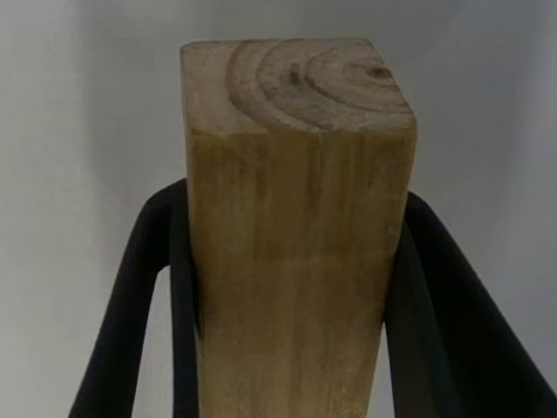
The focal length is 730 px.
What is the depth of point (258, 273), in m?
0.101
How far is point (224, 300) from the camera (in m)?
0.104
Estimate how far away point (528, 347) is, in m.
0.168
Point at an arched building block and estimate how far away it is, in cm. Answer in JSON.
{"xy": [294, 238], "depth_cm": 9.8}
